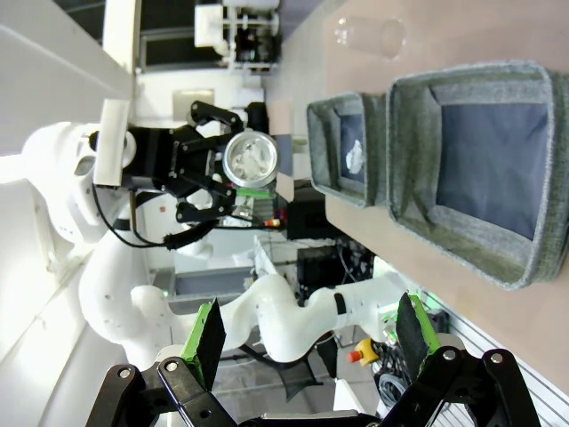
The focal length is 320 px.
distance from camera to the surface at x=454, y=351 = 93 mm
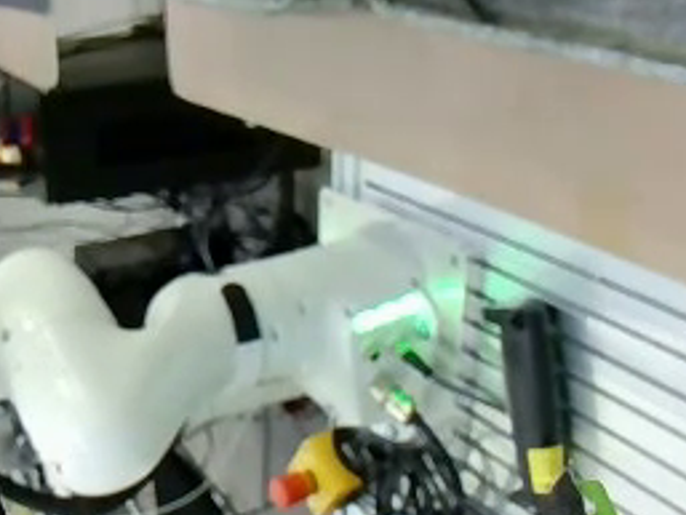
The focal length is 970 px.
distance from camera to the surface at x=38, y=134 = 1851 mm
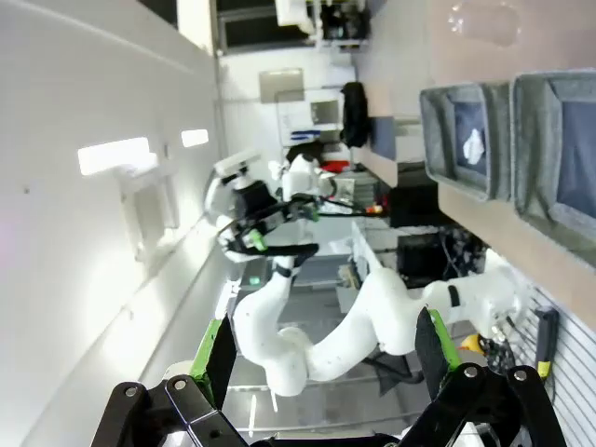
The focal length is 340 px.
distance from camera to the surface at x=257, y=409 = 3117 mm
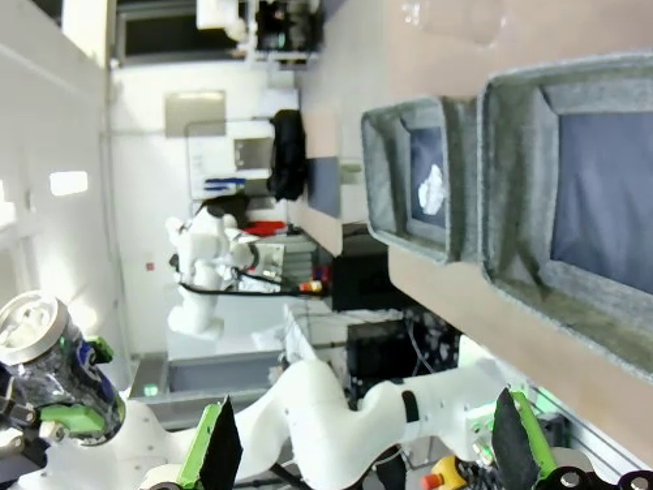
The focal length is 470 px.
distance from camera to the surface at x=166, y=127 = 5686 mm
